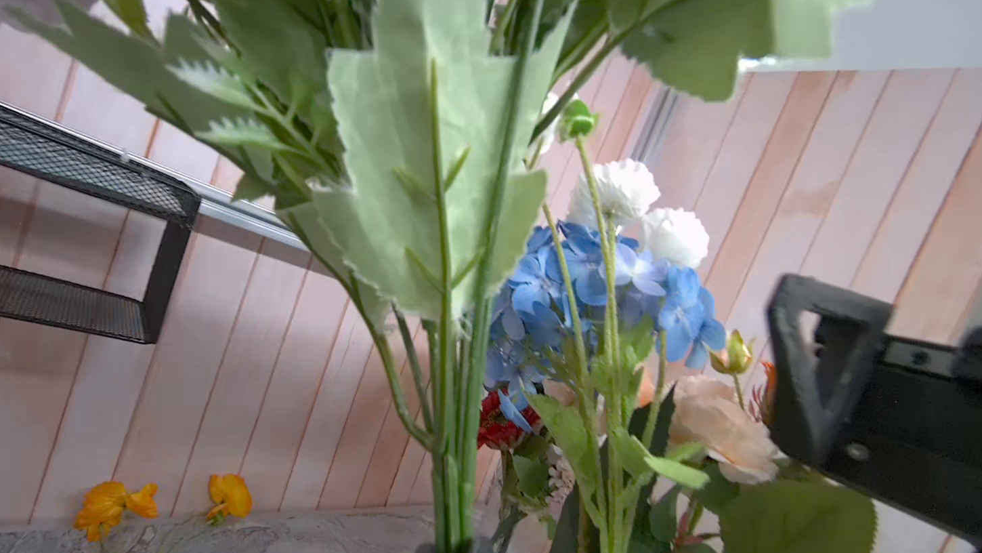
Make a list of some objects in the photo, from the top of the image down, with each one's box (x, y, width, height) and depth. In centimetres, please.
1. white flower: [567, 160, 93, 70]; 27.3 cm
2. white flower: [643, 208, 66, 60]; 27.6 cm
3. blue hydrangea flower: [561, 222, 46, 84]; 28.1 cm
4. blue hydrangea flower: [615, 240, 55, 57]; 26.7 cm
5. blue hydrangea flower: [509, 245, 54, 80]; 27.8 cm
6. blue hydrangea flower: [656, 266, 70, 102]; 26.7 cm
7. orange flower: [207, 474, 45, 48]; 61.5 cm
8. orange flower: [74, 481, 84, 60]; 48.3 cm

